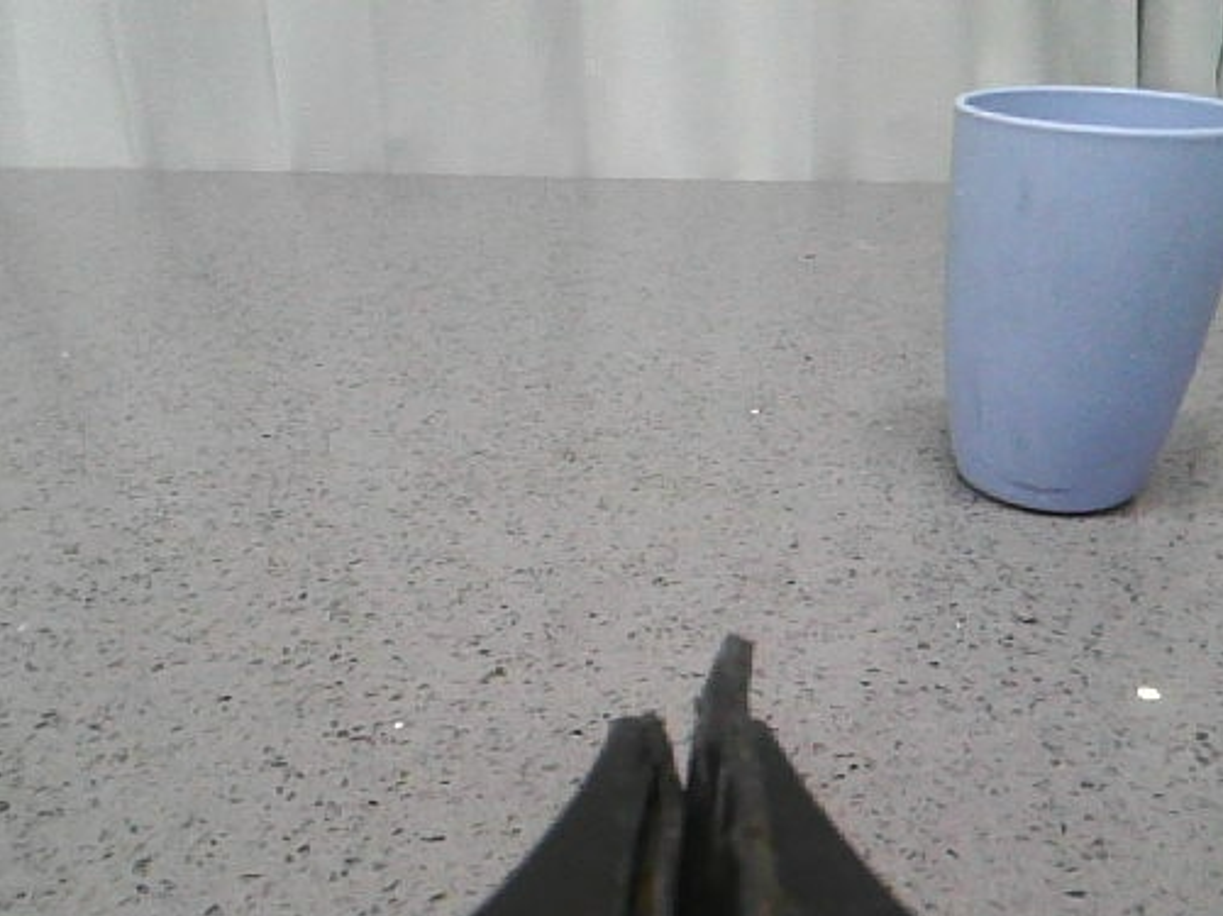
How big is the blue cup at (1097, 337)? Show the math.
Real size ≈ 12.0 cm
Opposite edges: (1086, 511), (1114, 90)
Apparent size = √((1114 − 1086)² + (511 − 90)²) = 422 px
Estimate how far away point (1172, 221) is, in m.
0.287
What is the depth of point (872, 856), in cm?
21.5
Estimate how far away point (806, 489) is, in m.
0.353
